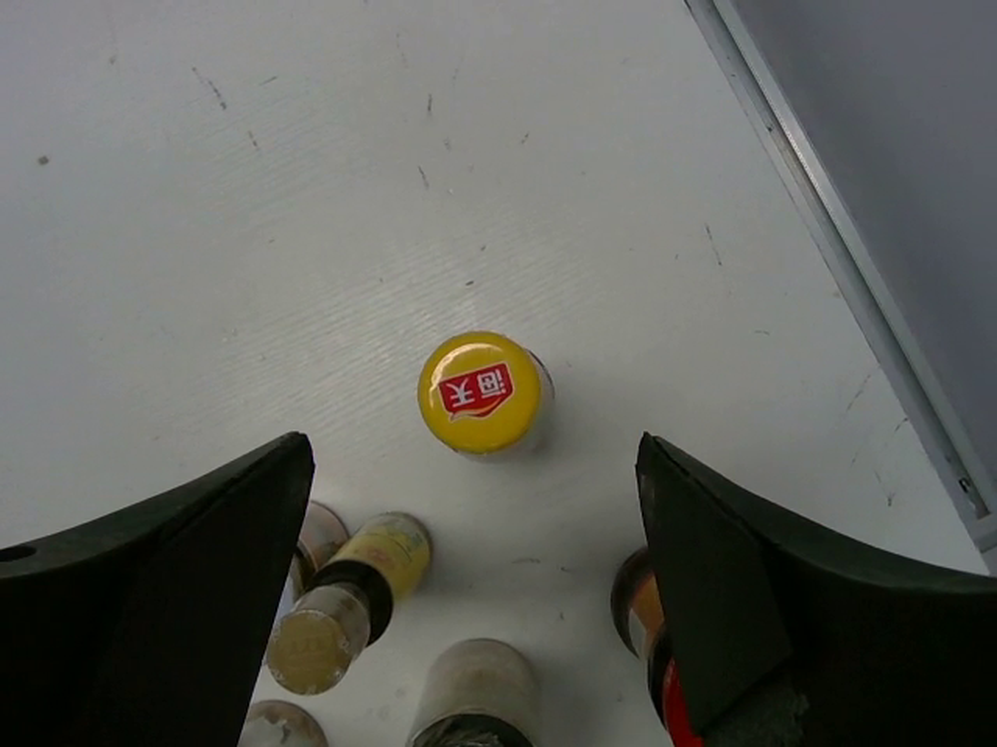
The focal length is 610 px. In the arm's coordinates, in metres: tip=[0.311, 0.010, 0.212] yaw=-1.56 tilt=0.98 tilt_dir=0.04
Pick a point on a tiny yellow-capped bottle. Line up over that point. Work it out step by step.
Tiny yellow-capped bottle: pixel (486, 389)
Where the gripper would land: (476, 449)
Error right in the picture ≈ 0.003 m
Error up in the picture ≈ 0.016 m
Picture right, in the arm's axes = (cos(yaw), sin(yaw)) = (cos(-1.56), sin(-1.56)) = (0.011, -1.000)
Picture up, in the arm's axes = (-sin(yaw), cos(yaw)) = (1.000, 0.011)
Move = error right · picture right + error up · picture up = 0.003 · (0.011, -1.000) + 0.016 · (1.000, 0.011) = (0.016, -0.003) m
Goal = tip + move = (0.311, 0.010) + (0.016, -0.003) = (0.327, 0.007) m
Distance to move = √(0.016² + (-0.003)²) = 0.016 m
Lined up before moving (within 0.02 m)? 0.016 < 0.02, so yes
